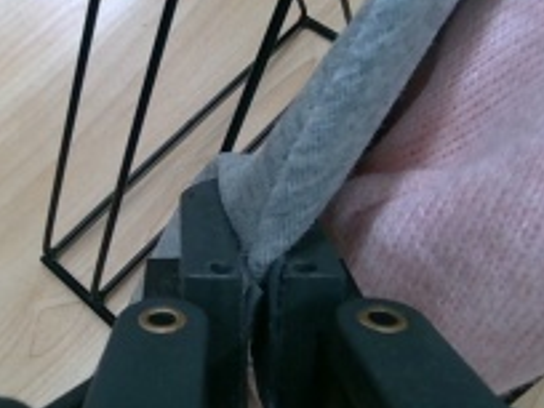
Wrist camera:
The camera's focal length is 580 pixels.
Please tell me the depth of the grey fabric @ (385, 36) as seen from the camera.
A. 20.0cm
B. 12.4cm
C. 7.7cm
C.
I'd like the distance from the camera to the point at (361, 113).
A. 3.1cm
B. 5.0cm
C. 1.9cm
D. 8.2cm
D.
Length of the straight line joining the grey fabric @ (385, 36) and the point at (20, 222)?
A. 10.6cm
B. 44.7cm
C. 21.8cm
C.
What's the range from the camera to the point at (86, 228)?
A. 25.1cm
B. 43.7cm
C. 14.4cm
A.
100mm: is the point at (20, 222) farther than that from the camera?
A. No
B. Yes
B.
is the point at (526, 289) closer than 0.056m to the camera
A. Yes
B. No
B.
